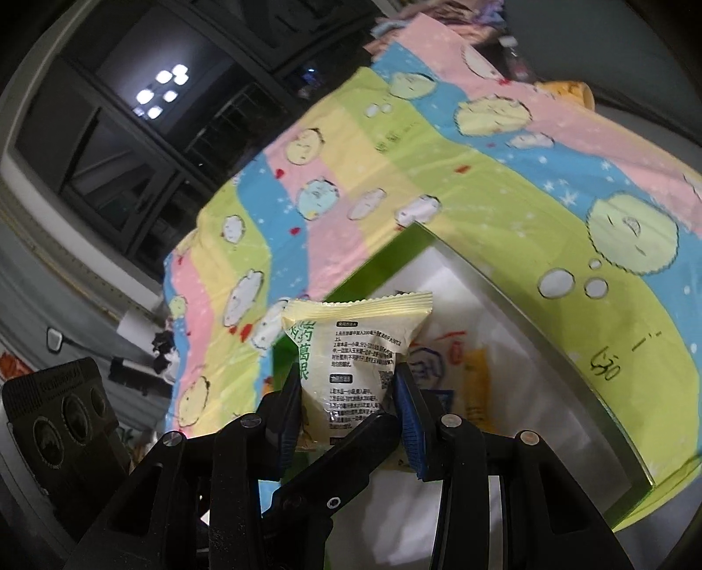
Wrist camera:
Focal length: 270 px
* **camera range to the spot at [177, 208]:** 44.7 inches.
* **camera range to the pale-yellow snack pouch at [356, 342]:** 4.1 inches.
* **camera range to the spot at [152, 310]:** 51.1 inches.
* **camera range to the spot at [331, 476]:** 2.9 inches.
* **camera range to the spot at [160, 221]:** 44.7 inches.
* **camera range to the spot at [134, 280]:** 46.1 inches.
